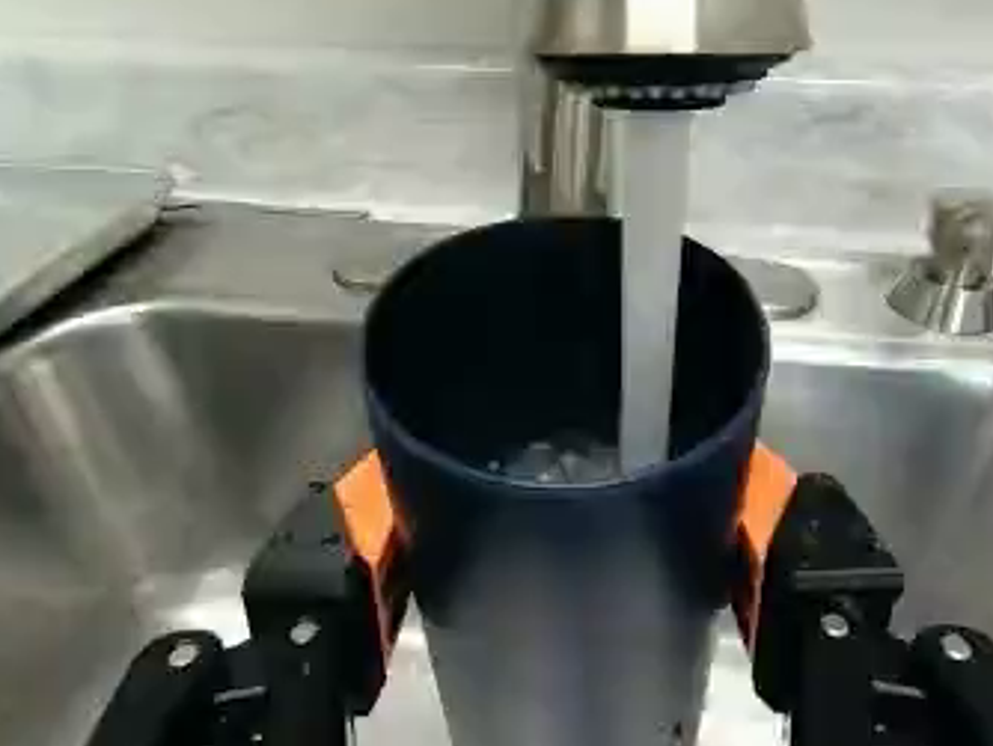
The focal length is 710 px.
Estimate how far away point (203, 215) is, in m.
0.450
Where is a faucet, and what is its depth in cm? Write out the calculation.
Pixel: (946, 292)
Endpoints: (936, 332), (989, 190)
Apparent size = √((989 - 936)² + (332 - 190)²) = 152 px
True size ≈ 7.0 cm
Depth = focal length · true size / apparent size = 710 · 7.0 / 152 = 32.7 cm
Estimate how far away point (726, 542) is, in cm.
12.7
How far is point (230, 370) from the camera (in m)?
0.382
